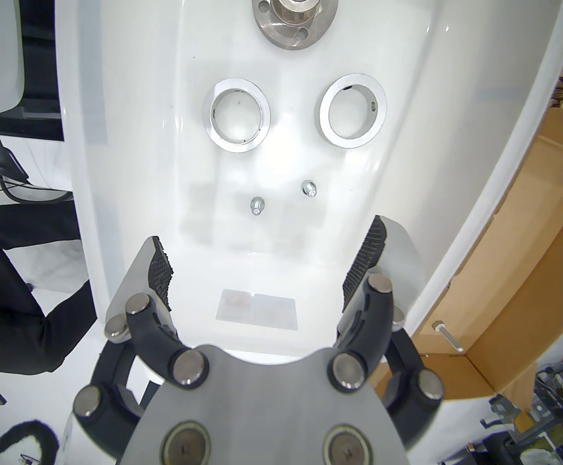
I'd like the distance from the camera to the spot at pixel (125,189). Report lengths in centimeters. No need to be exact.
19 centimeters
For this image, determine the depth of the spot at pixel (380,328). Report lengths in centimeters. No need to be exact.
7 centimeters
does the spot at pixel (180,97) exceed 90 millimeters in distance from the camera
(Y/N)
Y
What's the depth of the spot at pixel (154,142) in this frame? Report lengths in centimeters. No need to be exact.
17 centimeters
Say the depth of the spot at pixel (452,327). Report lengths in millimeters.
278 millimeters
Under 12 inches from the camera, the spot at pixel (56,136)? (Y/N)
N
